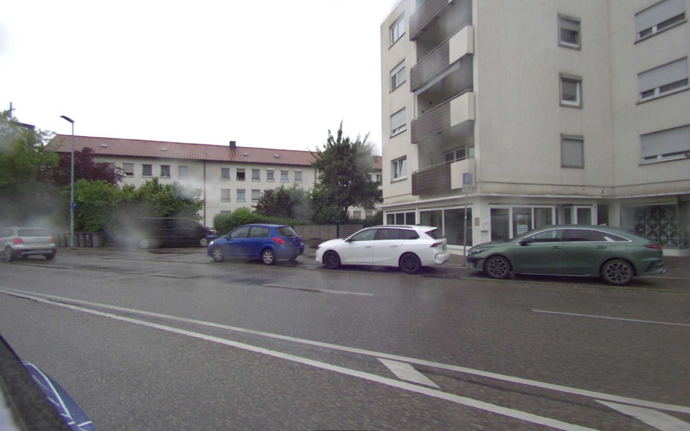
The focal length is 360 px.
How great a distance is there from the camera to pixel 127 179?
40906 millimetres

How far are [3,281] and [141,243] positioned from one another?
1332 centimetres

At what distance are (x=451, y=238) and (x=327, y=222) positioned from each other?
16302 millimetres

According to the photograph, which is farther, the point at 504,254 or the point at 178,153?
the point at 178,153

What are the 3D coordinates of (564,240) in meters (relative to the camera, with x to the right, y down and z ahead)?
(6.49, 0.73, 10.38)

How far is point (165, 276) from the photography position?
35.4ft

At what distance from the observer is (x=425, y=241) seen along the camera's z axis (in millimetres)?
10841

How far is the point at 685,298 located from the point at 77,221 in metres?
31.1

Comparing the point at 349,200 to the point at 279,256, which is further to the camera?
the point at 349,200

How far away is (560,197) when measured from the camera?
52.5ft

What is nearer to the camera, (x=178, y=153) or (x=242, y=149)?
(x=178, y=153)

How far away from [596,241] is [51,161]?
32783mm

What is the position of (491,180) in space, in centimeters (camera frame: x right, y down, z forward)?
(632, -139, 1498)

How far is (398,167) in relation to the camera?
71.3ft

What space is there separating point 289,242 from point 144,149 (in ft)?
125

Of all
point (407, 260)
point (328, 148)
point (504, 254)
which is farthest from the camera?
point (328, 148)

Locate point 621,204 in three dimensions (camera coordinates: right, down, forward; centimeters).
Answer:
(1351, -43, 1718)

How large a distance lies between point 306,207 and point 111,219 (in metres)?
13.7

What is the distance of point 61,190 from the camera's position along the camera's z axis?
26.4m

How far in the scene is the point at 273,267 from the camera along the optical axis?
13034 mm

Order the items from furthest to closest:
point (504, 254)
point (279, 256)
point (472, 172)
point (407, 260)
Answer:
1. point (472, 172)
2. point (279, 256)
3. point (407, 260)
4. point (504, 254)

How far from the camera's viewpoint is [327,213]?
2863 cm

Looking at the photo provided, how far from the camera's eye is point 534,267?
9.29 metres
